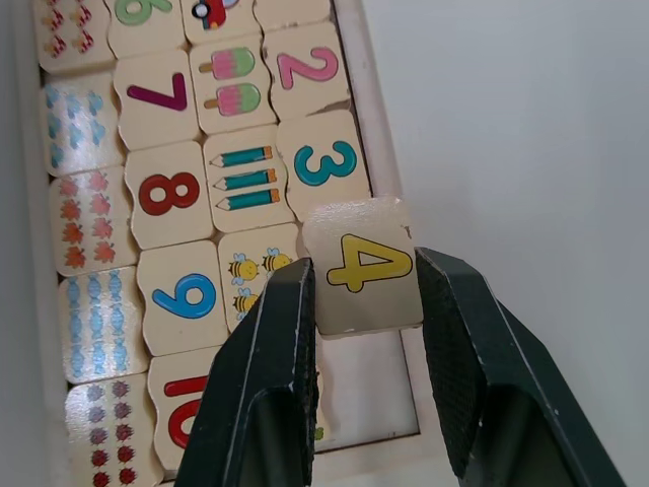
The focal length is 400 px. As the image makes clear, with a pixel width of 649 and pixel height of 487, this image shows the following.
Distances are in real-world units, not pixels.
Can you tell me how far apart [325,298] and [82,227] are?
9.5cm

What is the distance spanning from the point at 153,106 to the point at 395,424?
13.7 centimetres

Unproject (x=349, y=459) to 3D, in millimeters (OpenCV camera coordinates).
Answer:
(8, 70, 127)

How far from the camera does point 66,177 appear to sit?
0.138 meters

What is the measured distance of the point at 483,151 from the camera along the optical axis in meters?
0.136

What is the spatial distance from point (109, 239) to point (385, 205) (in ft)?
0.315

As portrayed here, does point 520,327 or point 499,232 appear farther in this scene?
point 499,232

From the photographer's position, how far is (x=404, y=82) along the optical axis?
0.140m

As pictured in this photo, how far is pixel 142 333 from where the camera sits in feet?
0.429

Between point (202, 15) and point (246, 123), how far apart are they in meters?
0.045

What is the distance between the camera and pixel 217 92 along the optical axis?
139mm

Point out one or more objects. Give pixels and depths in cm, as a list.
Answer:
- loose number tile (360, 265): 9.5 cm

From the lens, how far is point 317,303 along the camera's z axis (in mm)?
94

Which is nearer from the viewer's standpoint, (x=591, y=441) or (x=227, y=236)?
(x=591, y=441)

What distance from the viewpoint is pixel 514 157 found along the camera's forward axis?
0.136m

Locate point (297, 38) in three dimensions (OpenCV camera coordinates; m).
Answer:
(-0.009, -0.073, 0.140)

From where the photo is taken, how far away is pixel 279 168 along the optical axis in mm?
136

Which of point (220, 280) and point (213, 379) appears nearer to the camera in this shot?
point (213, 379)
